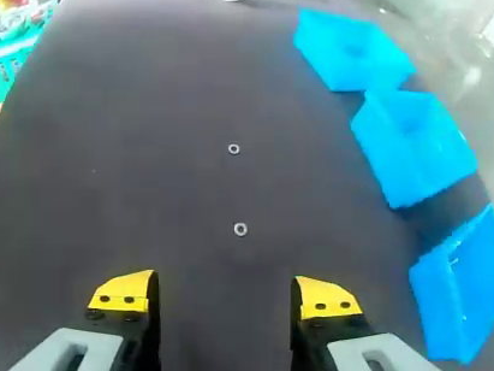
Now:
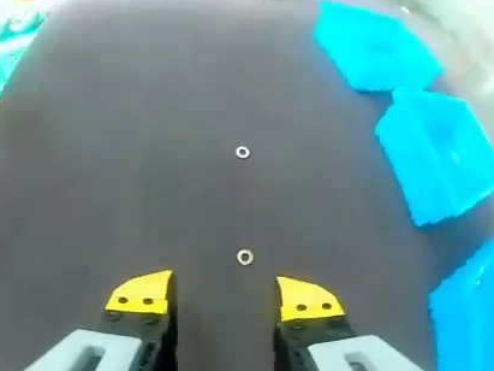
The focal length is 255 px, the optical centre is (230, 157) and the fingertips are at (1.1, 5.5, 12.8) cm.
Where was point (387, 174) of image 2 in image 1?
[364, 165]
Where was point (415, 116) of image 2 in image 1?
[387, 112]
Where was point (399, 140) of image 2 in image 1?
[373, 134]
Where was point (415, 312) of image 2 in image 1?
[396, 288]
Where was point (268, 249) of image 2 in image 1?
[258, 239]
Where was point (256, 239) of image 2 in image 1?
[246, 230]
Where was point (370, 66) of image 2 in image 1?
[346, 69]
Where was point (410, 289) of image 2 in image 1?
[390, 268]
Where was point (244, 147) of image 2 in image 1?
[235, 144]
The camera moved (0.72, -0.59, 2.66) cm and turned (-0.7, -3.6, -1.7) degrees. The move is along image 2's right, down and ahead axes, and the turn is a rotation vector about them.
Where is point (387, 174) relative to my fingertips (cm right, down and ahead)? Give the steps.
Same point in image 1: (364, 165)
Lens distortion: too large to triangulate
Depth ≈ 20.4 cm
Right of the camera ≈ 14.6 cm
Down from the camera ≈ 1.6 cm
From the fingertips = (right, down, depth) - fingertips = (14.6, 1.6, 20.4) - (1.1, 5.5, 12.8) = (13.5, -3.9, 7.6) cm
Between the fingers? no
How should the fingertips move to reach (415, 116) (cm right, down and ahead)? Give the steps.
Same point in image 1: (387, 112)
Lens distortion: too large to triangulate
Depth ≈ 17.4 cm
Right of the camera ≈ 15.8 cm
Down from the camera ≈ -3.5 cm
From the fingertips = (right, down, depth) - fingertips = (15.8, -3.5, 17.4) - (1.1, 5.5, 12.8) = (14.7, -9.0, 4.6) cm
Between the fingers? no
